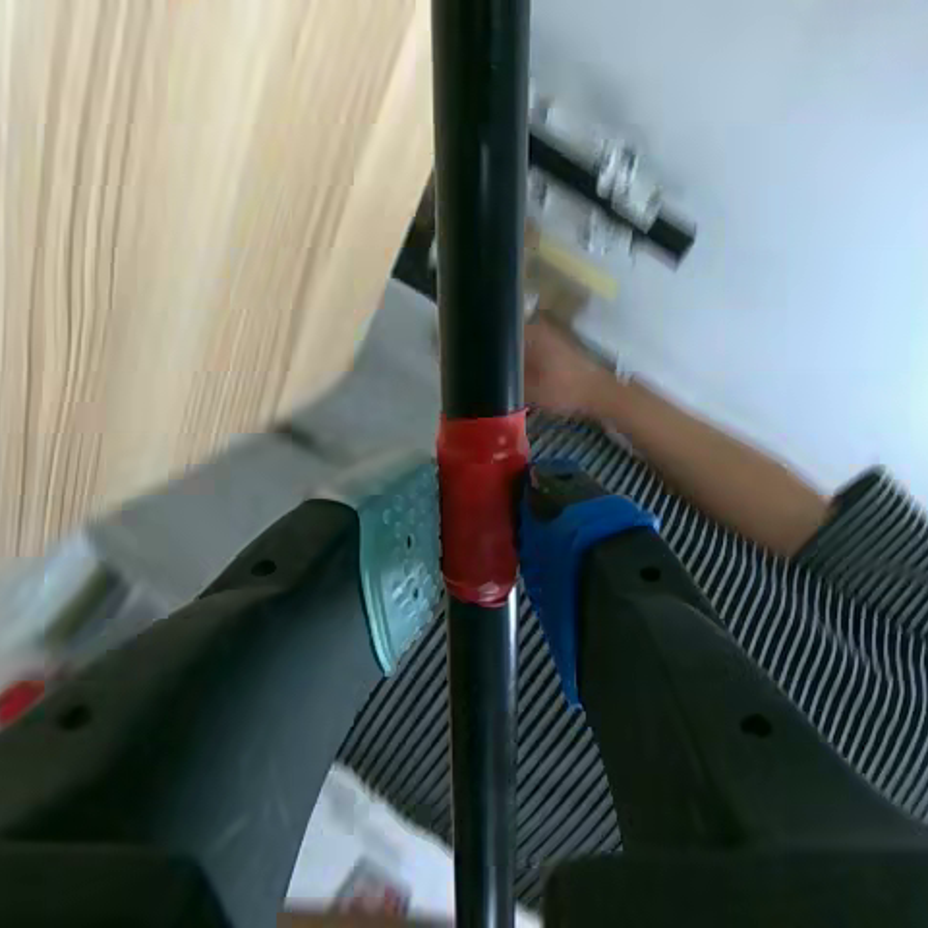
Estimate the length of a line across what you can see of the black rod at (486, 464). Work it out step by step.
Actual span ≈ 1.3 cm
Edges: (439, 464), (522, 464)
Span in pixels = 522 - 439 = 83 px
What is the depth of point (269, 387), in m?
0.412
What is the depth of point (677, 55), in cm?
139.0
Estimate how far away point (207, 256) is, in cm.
30.2
